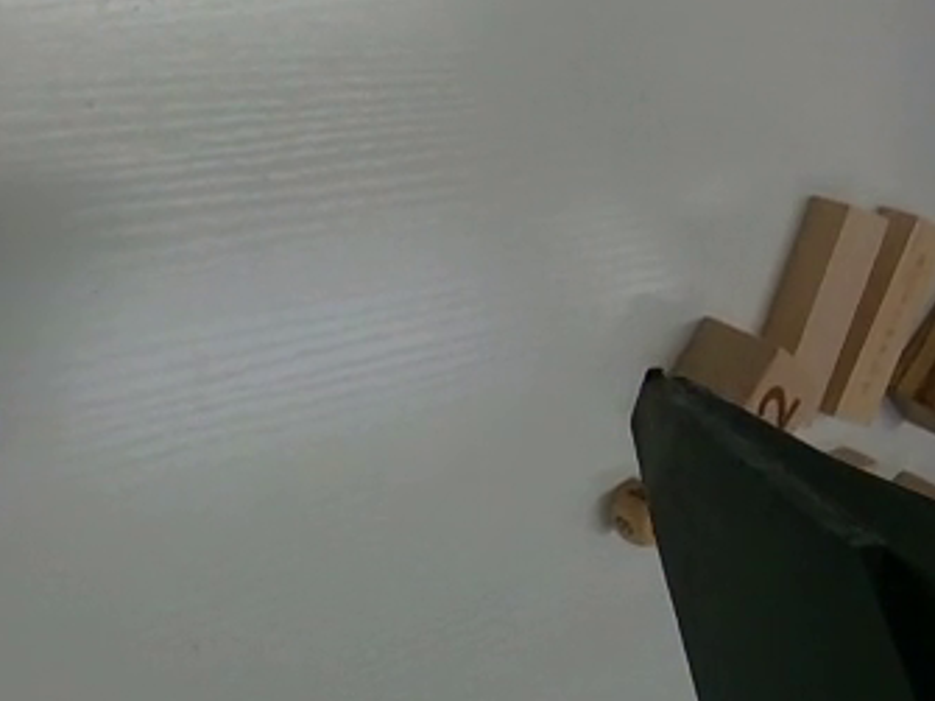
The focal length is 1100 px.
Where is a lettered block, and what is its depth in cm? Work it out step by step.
Pixel: (724, 358)
Opposite edges: (690, 341), (816, 406)
Apparent size = √((816 − 690)² + (406 − 341)²) = 142 px
Real size ≈ 4.4 cm
Depth = focal length × real size ÷ apparent size = 1100 × 4.4 ÷ 142 = 34.1 cm
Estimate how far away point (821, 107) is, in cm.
34.4
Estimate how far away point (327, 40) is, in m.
0.248
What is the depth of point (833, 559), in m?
0.089
